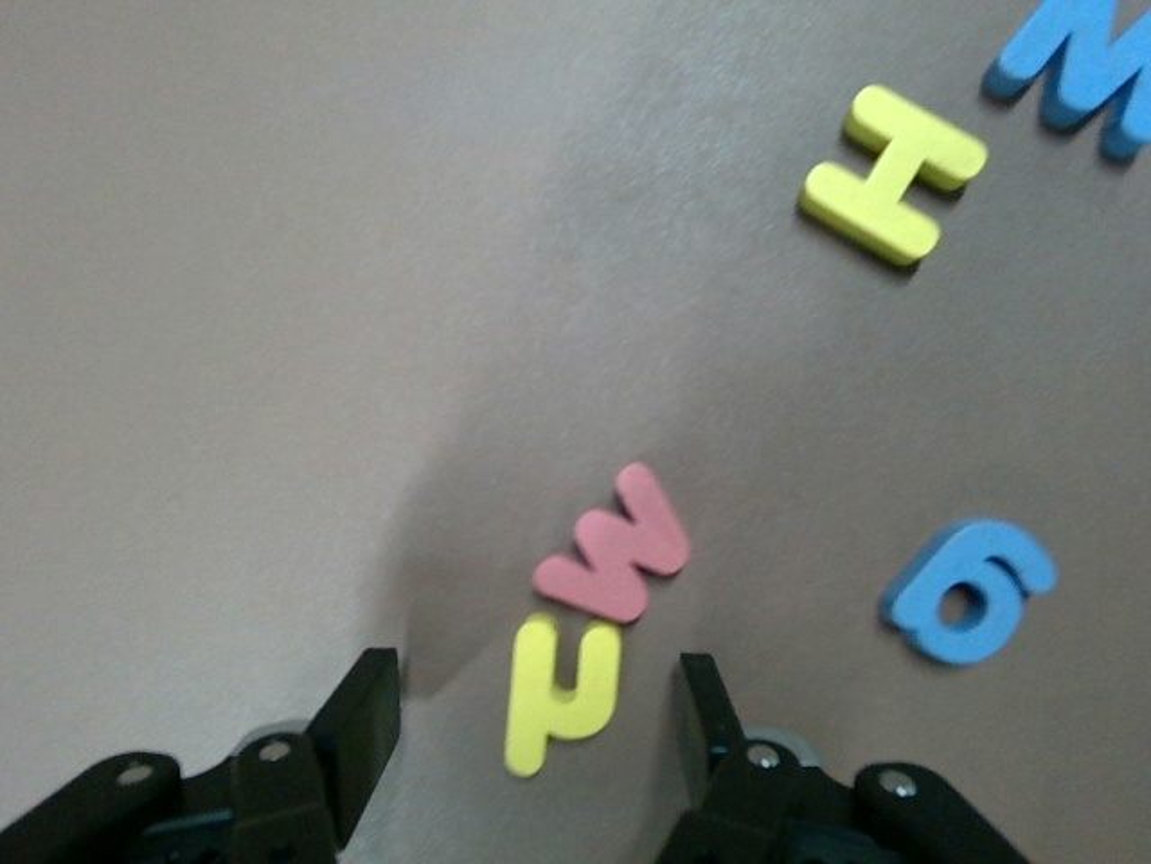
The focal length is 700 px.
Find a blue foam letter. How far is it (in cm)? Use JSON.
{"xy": [984, 557], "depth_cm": 15.0}
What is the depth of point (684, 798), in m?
0.159
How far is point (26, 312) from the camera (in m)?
0.171
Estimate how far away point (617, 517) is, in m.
0.155
